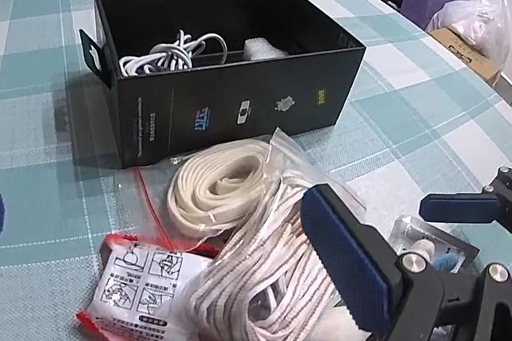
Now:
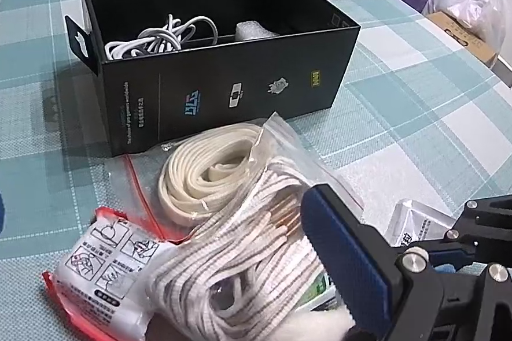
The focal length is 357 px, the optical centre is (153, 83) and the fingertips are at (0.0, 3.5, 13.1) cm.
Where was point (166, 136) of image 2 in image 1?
[175, 150]
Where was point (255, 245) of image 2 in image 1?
[281, 256]
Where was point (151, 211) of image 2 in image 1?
[160, 223]
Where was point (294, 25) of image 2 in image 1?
[302, 43]
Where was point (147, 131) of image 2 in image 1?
[158, 145]
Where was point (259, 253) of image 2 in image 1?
[286, 262]
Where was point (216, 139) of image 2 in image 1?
[224, 153]
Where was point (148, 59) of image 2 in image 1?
[161, 76]
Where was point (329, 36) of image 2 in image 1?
[336, 56]
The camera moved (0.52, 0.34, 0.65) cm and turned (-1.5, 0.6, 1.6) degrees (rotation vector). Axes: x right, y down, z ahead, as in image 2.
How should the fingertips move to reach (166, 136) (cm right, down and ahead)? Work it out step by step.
Same point in image 1: (175, 150)
Lens distortion: small
Corrected for the turn = (175, 150) rotated by (1.5, -0.6, -1.6) degrees = (173, 140)
Parallax in x = 173 - 166 = 7 px, too small to triangulate
Depth ~ 22.1 cm
Right of the camera = (x - centre x) * depth / focal length = (166 - 153) * 22.1 / 357 = 0.8 cm
Down from the camera = (y - centre y) * depth / focal length = (136 - 83) * 22.1 / 357 = 3.3 cm
From the fingertips = (right, down, depth) - fingertips = (0.8, 3.3, 22.1) - (0.0, 3.5, 13.1) = (0.8, -0.2, 9.0) cm
Between the fingers? no
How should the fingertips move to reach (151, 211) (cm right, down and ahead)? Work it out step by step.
Same point in image 1: (160, 223)
Lens distortion: small
Corrected for the turn = (160, 223) rotated by (1.5, -0.6, -1.6) degrees = (160, 212)
Parallax in x = 160 - 151 = 9 px, too small to triangulate
Depth ~ 17.7 cm
Right of the camera ~ -0.1 cm
Down from the camera ~ 6.7 cm
From the fingertips = (right, down, depth) - fingertips = (-0.1, 6.7, 17.7) - (0.0, 3.5, 13.1) = (-0.1, 3.2, 4.6) cm
Between the fingers? no
